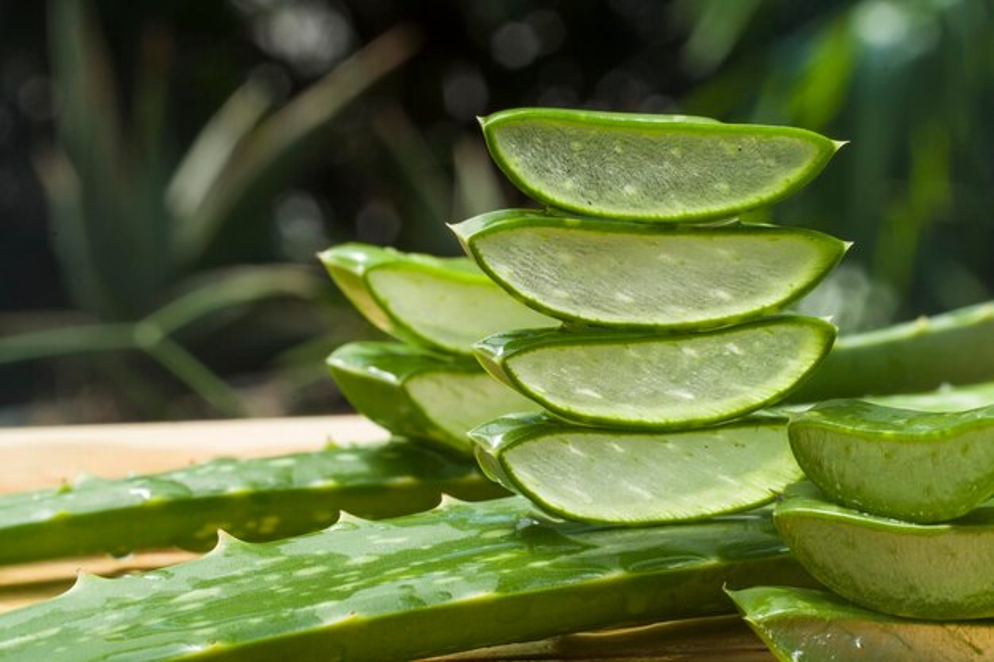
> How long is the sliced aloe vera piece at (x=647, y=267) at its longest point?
68 millimeters
